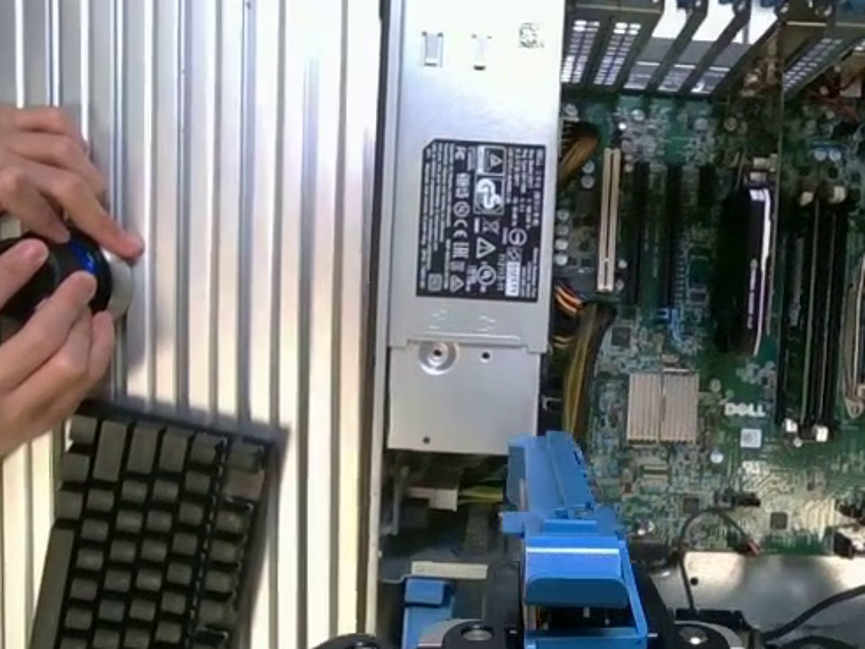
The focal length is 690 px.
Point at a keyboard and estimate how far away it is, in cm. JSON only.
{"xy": [130, 593], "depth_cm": 43.4}
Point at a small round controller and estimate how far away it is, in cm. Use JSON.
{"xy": [62, 277], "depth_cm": 40.1}
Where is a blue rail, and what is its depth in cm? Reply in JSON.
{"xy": [572, 628], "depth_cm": 11.7}
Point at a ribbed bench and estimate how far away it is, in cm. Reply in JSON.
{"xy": [305, 208], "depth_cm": 45.3}
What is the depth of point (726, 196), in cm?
40.8
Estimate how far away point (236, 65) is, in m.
0.445
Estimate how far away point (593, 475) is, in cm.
44.5
